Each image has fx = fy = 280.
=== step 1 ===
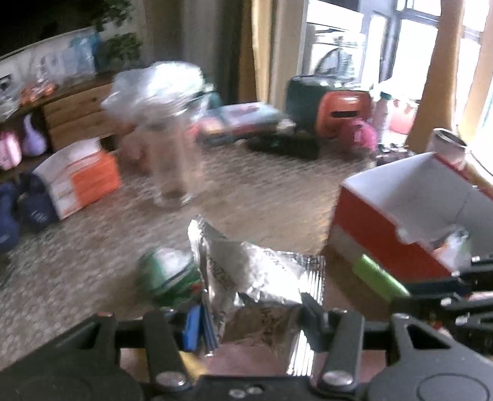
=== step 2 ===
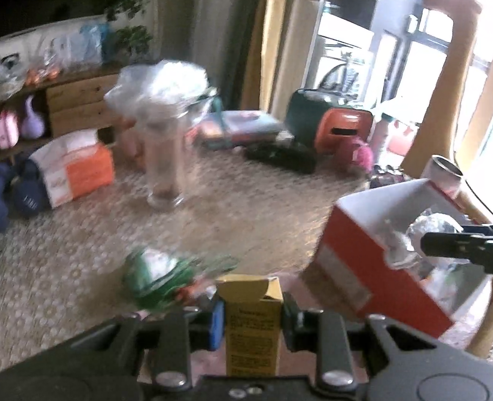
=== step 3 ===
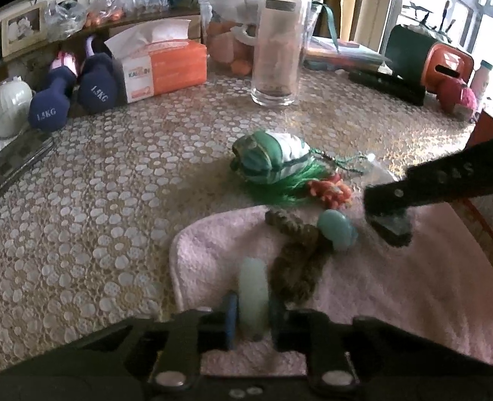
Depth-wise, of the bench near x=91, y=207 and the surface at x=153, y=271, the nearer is the surface at x=153, y=271.
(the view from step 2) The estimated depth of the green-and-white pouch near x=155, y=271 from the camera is 29 cm.
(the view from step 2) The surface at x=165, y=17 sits 144 cm from the camera.
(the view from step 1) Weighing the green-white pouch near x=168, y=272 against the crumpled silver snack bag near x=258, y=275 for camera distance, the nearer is the crumpled silver snack bag.
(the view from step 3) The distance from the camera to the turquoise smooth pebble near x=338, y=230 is 17 cm.
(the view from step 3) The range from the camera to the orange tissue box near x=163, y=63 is 35 cm.
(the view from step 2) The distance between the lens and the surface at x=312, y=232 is 45 cm.
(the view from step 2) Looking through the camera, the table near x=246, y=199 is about 50 cm away.
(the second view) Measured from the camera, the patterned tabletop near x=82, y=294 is 30 cm away.
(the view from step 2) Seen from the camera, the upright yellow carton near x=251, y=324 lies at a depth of 12 cm.
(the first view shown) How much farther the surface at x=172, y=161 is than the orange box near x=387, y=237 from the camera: 13 cm.
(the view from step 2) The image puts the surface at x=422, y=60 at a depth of 218 cm.
